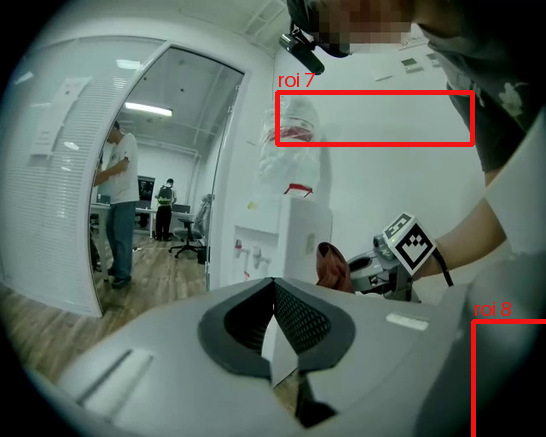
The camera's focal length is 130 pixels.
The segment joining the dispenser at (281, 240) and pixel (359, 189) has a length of 37.2 centimeters.
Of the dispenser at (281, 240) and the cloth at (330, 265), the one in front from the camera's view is the cloth.
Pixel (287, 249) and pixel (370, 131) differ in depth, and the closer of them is pixel (287, 249).
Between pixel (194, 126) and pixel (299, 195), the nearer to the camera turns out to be pixel (299, 195).
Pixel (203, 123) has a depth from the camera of 265.0 centimeters.
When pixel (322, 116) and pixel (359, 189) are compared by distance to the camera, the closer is pixel (359, 189).
